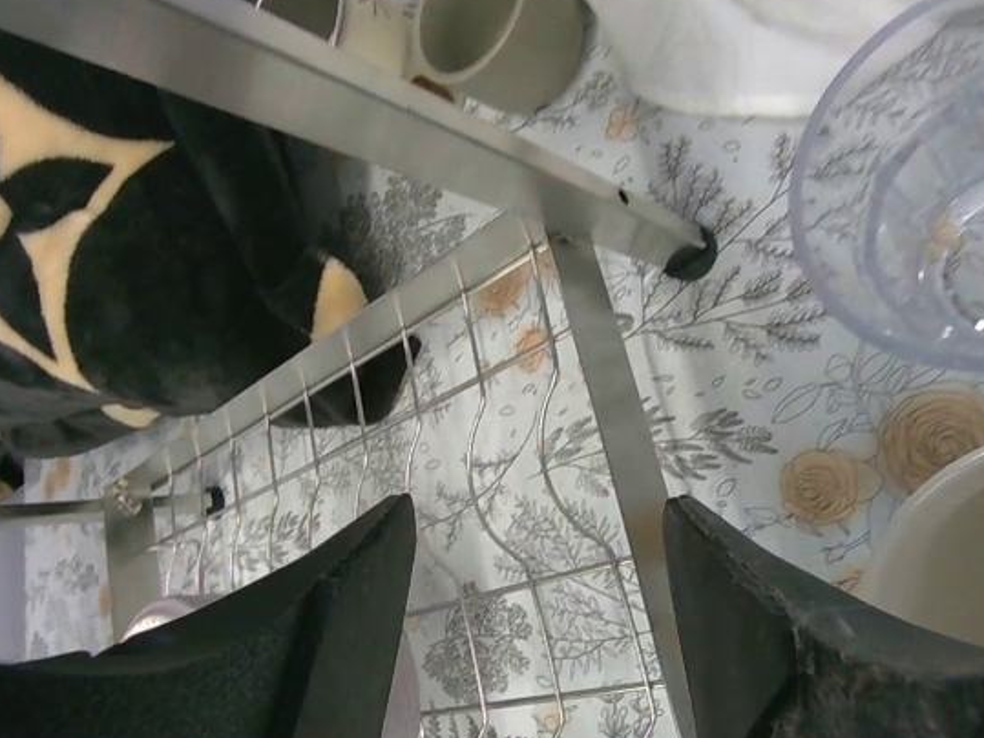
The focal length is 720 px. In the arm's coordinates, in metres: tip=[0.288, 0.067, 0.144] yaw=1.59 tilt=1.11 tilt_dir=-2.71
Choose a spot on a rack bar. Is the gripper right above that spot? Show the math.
Rack bar: at (161, 28)
Spot straight below the gripper: (786, 498)
Error right in the image ≈ -0.028 m
Error up in the image ≈ 0.084 m
Image right, in the arm's axes = (cos(yaw), sin(yaw)) = (cos(1.59), sin(1.59)) = (-0.019, 1.000)
Image up, in the arm's axes = (-sin(yaw), cos(yaw)) = (-1.000, -0.019)
Move = error right · image right + error up · image up = -0.028 · (-0.019, 1.000) + 0.084 · (-1.000, -0.019) = (-0.083, -0.030) m
New position = tip + move = (0.288, 0.067) + (-0.083, -0.030) = (0.205, 0.037) m
Distance to move = √((-0.083)² + (-0.030)²) = 0.088 m
Lined up (within 0.02 m)? 0.088 ≥ 0.02, so no
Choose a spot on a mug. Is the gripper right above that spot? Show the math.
Mug: at (506, 35)
Spot straight below the gripper: (786, 498)
Error right in the image ≈ -0.084 m
Error up in the image ≈ 0.183 m
Image right, in the arm's axes = (cos(yaw), sin(yaw)) = (cos(1.59), sin(1.59)) = (-0.019, 1.000)
Image up, in the arm's axes = (-sin(yaw), cos(yaw)) = (-1.000, -0.019)
Move = error right · image right + error up · image up = -0.084 · (-0.019, 1.000) + 0.183 · (-1.000, -0.019) = (-0.181, -0.087) m
New position = tip + move = (0.288, 0.067) + (-0.181, -0.087) = (0.107, -0.020) m
Distance to move = √((-0.181)² + (-0.087)²) = 0.201 m
Lined up (within 0.02 m)? 0.201 ≥ 0.02, so no
